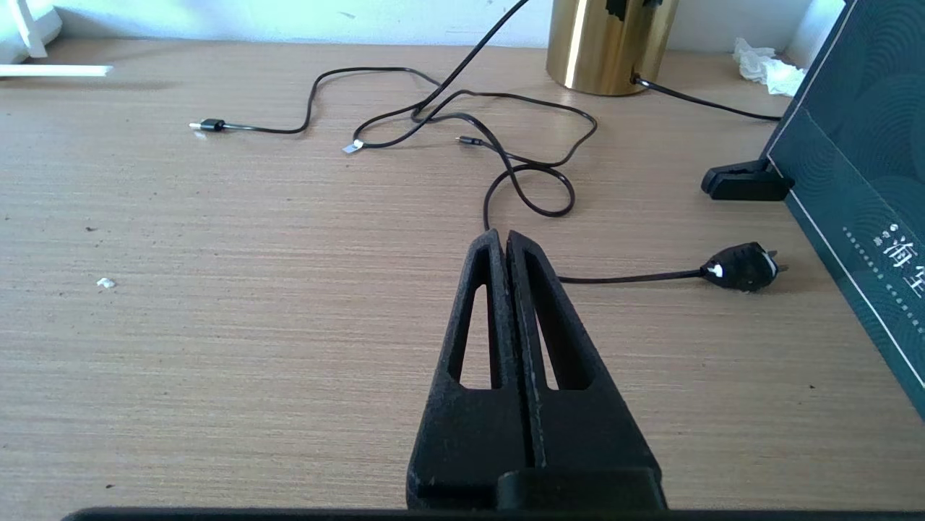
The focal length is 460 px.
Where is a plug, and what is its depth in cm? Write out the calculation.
Position in the image: (743, 268)
Edges: (737, 245), (748, 291)
Span in pixels = √((748 − 737)² + (291 − 245)²) = 47 px
Actual span ≈ 3.1 cm
Depth = focal length × actual span / span in pixels = 460 × 3.1 / 47 = 30.3 cm
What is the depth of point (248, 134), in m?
0.42
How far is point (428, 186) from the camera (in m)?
0.38
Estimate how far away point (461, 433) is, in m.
0.07
